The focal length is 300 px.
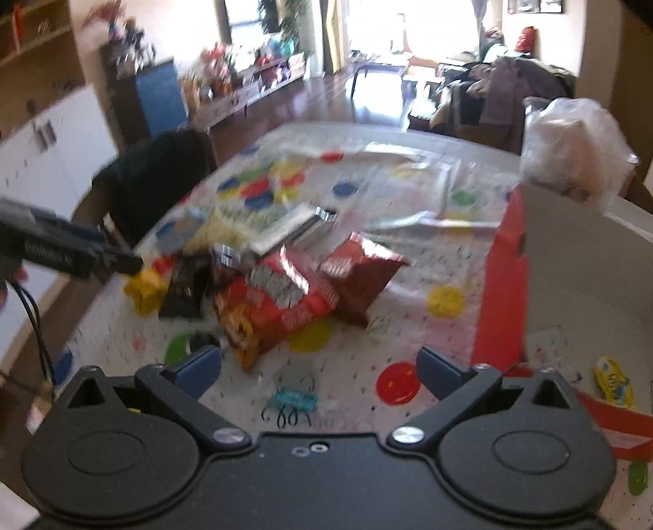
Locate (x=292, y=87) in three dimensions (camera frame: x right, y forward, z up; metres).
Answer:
(-0.386, 3.613, 2.639)

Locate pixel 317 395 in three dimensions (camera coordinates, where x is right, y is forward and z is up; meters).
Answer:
(-0.003, 0.240, -0.097)

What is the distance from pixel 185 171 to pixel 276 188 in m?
0.368

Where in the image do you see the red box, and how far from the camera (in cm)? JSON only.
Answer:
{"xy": [502, 285], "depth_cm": 22.0}

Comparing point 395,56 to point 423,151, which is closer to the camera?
point 423,151

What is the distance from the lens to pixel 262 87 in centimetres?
286.8

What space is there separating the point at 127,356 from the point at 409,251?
0.336 metres

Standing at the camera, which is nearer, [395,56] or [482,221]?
[482,221]

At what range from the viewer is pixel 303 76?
148.56 inches

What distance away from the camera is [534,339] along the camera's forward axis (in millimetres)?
230

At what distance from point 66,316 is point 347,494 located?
6.211ft

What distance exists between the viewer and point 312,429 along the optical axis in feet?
0.725

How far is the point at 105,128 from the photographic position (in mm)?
1371

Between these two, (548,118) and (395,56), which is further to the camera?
(395,56)

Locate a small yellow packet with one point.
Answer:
(612, 381)

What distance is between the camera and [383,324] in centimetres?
28.1

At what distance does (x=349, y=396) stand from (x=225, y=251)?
0.610ft

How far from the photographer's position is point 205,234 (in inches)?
13.14

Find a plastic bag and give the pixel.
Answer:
(571, 150)

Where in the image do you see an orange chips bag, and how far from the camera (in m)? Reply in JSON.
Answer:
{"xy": [277, 301], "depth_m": 0.260}

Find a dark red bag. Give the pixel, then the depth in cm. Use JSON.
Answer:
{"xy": [359, 268], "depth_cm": 26.1}

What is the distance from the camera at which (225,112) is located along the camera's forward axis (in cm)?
244.6
